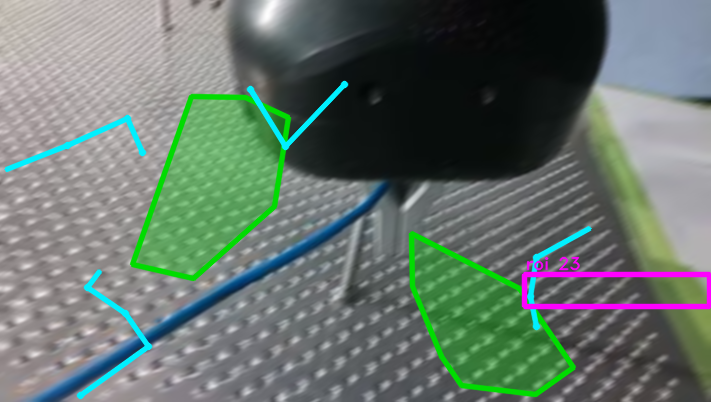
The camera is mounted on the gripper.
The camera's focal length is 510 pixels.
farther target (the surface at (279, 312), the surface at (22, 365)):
The surface at (279, 312).
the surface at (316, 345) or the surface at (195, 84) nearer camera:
The surface at (316, 345).
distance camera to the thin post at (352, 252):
33.3 centimetres.
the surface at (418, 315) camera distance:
35.8 centimetres.
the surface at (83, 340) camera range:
29.6 centimetres.
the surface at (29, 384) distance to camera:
27.2 centimetres.
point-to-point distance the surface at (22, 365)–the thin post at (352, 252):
19.6 centimetres.
